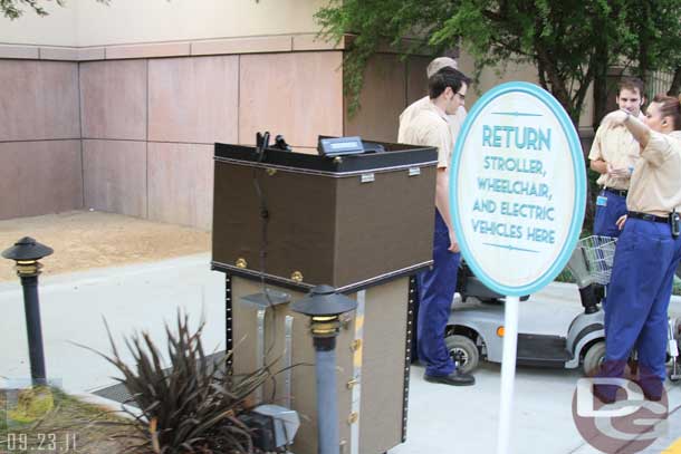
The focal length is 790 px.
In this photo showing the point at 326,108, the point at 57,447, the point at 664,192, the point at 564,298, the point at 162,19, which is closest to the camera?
the point at 57,447

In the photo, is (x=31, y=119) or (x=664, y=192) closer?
(x=664, y=192)

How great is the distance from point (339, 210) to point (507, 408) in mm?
1130

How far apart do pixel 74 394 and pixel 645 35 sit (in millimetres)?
7188

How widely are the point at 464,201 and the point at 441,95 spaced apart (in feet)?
6.51

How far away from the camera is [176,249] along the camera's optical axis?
1032cm

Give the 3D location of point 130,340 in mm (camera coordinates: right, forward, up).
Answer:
(-1682, 6281, -910)

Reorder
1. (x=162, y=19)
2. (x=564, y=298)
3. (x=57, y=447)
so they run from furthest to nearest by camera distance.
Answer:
(x=162, y=19)
(x=564, y=298)
(x=57, y=447)

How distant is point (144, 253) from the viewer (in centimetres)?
1002

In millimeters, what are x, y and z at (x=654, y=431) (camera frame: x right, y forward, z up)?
(1892, 4730, -1230)

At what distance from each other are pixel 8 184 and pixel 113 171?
5.38 feet

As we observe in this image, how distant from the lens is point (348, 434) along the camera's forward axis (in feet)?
12.4

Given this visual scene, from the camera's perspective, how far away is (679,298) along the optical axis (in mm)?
7219

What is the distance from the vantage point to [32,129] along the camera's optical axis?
12898mm

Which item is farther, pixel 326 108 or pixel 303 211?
pixel 326 108

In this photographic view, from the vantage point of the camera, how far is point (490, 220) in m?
3.41

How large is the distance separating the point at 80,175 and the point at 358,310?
11037mm

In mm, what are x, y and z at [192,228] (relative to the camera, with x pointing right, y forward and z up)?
(-2237, 11883, -17)

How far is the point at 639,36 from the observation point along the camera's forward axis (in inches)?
350

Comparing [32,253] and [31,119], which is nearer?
[32,253]

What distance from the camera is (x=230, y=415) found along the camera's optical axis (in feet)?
11.5

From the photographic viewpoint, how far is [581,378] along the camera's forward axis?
5.55 meters

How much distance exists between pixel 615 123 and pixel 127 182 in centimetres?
989
